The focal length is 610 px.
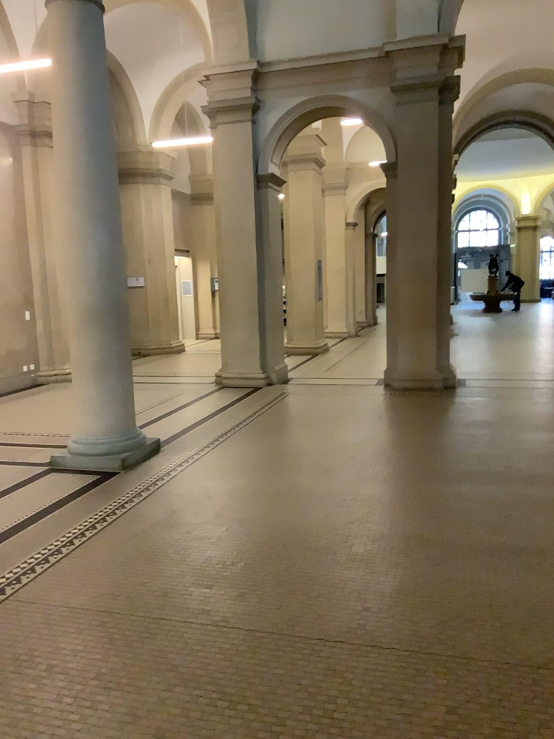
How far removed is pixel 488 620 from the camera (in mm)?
2764

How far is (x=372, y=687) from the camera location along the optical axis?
2348mm

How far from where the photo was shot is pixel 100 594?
3113 mm

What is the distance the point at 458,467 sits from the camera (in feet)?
15.9

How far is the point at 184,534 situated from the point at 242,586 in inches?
30.9

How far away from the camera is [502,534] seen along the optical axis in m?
3.67

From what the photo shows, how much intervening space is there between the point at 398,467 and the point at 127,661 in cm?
289

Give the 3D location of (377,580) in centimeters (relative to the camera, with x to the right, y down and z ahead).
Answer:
(53, 113, 318)

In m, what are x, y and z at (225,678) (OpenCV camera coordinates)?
(-0.20, 1.26, 2.43)

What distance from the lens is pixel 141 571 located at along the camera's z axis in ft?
11.0

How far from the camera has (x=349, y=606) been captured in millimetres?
2934

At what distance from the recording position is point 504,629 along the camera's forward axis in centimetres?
269

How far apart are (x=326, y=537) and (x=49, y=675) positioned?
177cm

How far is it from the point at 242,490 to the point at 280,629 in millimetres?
1861

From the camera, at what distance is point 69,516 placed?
4176mm

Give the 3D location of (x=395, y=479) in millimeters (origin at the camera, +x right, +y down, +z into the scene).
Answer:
(914, 901, 4688)
